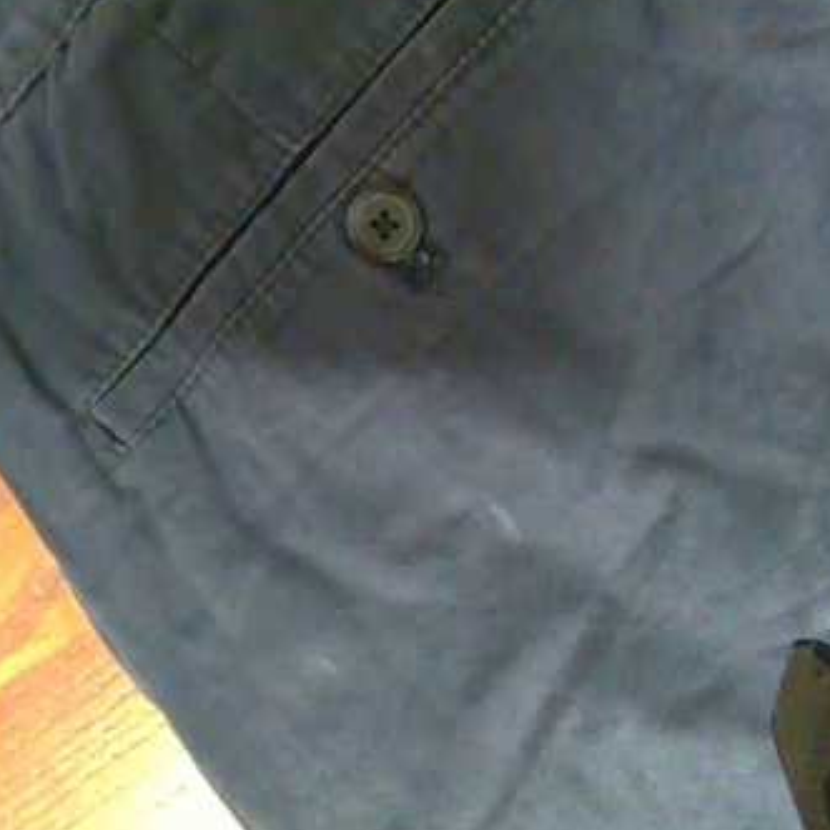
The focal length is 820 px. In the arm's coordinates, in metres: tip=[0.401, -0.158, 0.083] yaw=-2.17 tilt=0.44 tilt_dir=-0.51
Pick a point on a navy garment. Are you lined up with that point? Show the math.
Navy garment: at (462, 510)
Going straight down, the gripper lands at: (385, 589)
Offset right in the picture ≈ 0.016 m
Offset up in the picture ≈ 0.017 m
Picture right, in the arm's axes = (cos(yaw), sin(yaw)) = (cos(-2.17), sin(-2.17)) = (-0.564, -0.826)
Picture up, in the arm's axes = (-sin(yaw), cos(yaw)) = (0.826, -0.564)
Move = offset right × picture right + offset up × picture up = 0.016 × (-0.564, -0.826) + 0.017 × (0.826, -0.564) = (0.005, -0.023) m
New position = tip + move = (0.401, -0.158) + (0.005, -0.023) = (0.406, -0.181) m
Length of the move = √(0.005² + (-0.023)²) = 0.024 m
Lined up (within 0.02 m)? 0.024 ≥ 0.02, so no
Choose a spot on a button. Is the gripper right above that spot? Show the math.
Button: at (384, 214)
Going straight down, the gripper lands at: (385, 589)
Offset right in the picture ≈ 0.000 m
Offset up in the picture ≈ 0.076 m
Picture right, in the arm's axes = (cos(yaw), sin(yaw)) = (cos(-2.17), sin(-2.17)) = (-0.564, -0.826)
Picture up, in the arm's axes = (-sin(yaw), cos(yaw)) = (0.826, -0.564)
Move = offset right × picture right + offset up × picture up = 0.000 × (-0.564, -0.826) + 0.076 × (0.826, -0.564) = (0.063, -0.043) m
New position = tip + move = (0.401, -0.158) + (0.063, -0.043) = (0.464, -0.201) m
Length of the move = √(0.063² + (-0.043)²) = 0.076 m
Lined up (within 0.02 m)? 0.076 ≥ 0.02, so no
